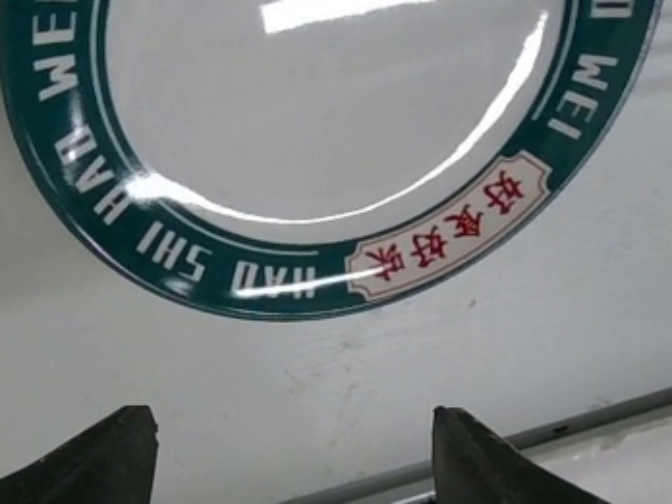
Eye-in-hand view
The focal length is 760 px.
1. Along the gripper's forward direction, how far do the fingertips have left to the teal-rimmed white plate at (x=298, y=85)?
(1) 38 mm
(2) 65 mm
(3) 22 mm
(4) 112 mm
(4)
